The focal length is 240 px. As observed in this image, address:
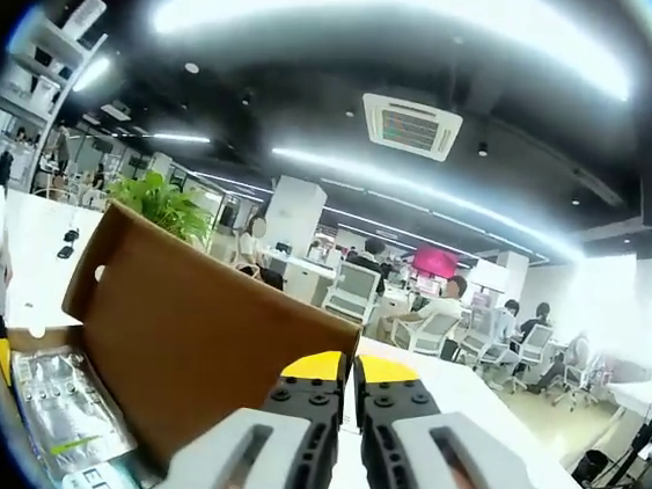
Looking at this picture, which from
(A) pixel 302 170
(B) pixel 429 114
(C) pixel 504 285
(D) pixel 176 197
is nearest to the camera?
(D) pixel 176 197

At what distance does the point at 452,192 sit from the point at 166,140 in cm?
597.1

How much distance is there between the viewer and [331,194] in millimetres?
5191

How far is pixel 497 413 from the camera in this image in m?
0.424

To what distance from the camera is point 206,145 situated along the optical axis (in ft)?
14.421

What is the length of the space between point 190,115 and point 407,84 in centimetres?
363.3

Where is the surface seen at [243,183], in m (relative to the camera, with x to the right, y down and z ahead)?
(-1.755, -1.286, 4.876)

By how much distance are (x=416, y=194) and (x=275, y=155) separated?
8.838ft

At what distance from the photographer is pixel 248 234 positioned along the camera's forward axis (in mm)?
2859

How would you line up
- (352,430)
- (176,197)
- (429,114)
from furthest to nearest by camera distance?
1. (429,114)
2. (176,197)
3. (352,430)

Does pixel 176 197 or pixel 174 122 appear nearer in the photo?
pixel 176 197

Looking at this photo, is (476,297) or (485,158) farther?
(476,297)

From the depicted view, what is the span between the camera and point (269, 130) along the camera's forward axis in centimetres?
343.4

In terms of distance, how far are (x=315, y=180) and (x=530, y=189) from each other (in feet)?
13.166

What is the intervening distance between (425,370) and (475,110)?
7.228 ft

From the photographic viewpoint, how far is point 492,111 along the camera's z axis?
1.592 metres

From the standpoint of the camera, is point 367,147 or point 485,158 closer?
point 485,158

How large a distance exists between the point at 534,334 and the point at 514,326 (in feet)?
1.834

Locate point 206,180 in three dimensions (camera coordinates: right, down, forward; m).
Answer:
(-2.697, -1.437, 4.895)

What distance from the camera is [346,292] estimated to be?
2.458m

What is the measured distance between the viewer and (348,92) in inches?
85.30

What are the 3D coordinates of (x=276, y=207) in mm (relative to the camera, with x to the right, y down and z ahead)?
(-1018, -742, 4882)

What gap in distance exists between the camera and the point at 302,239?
491.2cm
